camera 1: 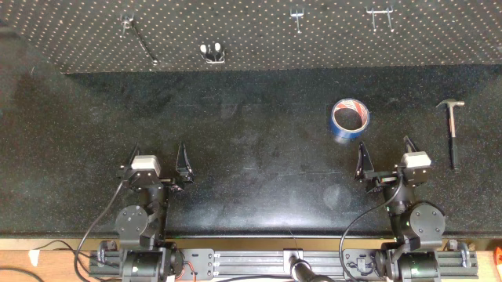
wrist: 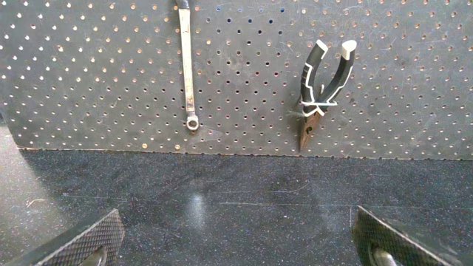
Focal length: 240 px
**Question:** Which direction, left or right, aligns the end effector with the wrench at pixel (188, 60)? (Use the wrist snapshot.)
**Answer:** left

